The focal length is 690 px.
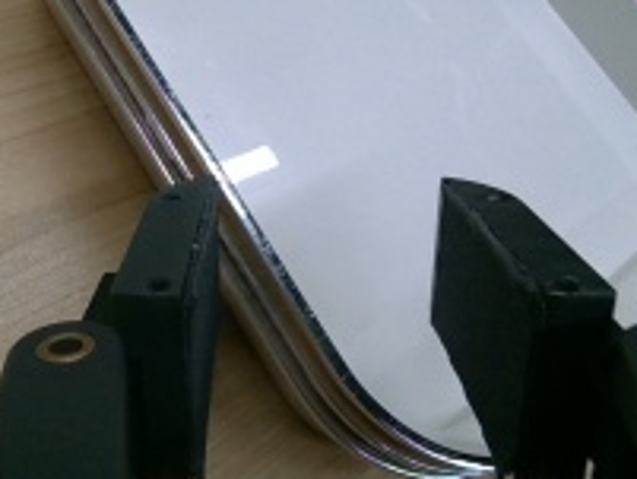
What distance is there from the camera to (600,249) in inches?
7.22

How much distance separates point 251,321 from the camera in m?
0.11

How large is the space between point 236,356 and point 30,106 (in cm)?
6.3

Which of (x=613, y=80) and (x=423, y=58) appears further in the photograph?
(x=613, y=80)

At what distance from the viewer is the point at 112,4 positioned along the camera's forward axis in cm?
9.6

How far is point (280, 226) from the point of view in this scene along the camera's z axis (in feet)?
0.48

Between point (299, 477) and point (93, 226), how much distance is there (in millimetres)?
60

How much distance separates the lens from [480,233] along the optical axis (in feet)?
0.28

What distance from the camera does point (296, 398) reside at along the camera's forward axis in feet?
0.41

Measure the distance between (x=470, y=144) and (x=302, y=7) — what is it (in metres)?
0.06

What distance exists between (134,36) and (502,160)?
113 millimetres

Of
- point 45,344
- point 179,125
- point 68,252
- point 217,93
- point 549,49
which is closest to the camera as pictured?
point 45,344

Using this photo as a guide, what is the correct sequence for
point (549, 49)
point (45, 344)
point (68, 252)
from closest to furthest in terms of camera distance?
point (45, 344)
point (68, 252)
point (549, 49)

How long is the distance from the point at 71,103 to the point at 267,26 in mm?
54

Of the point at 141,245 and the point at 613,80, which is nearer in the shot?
the point at 141,245

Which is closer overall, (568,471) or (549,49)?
(568,471)

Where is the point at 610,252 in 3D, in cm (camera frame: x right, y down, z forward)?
(7.5, 0.3, 18.4)

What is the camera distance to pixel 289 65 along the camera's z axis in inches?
6.43

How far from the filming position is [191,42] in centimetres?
15.3

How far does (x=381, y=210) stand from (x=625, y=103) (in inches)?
3.93

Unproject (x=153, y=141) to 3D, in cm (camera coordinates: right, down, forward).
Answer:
(-3.0, -1.8, 12.3)

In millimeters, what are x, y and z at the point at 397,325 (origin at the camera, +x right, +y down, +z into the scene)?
(16, 18, 149)

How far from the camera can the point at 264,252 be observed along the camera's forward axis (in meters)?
0.09
